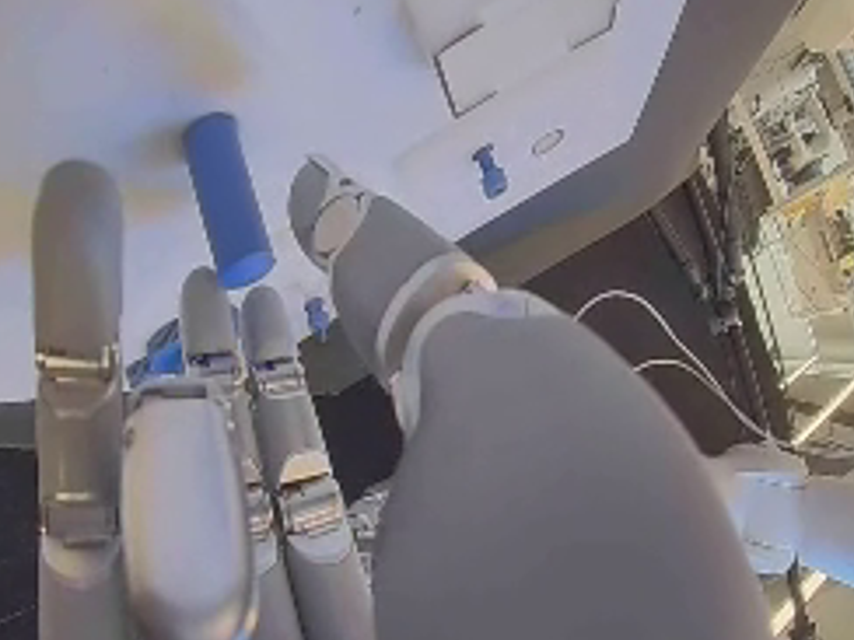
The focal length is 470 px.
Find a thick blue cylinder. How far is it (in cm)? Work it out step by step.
Pixel: (218, 169)
Edge pixels: (203, 115), (250, 284)
Size in pixels = sqrt((250 - 203)**2 + (284 - 115)**2) = 175 px
Actual size ~ 4.5 cm
Depth = focal length * actual size / size in pixels = 470 * 4.5 / 175 = 12.1 cm
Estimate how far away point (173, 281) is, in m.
0.20
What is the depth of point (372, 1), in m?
0.12
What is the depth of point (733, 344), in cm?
67.6
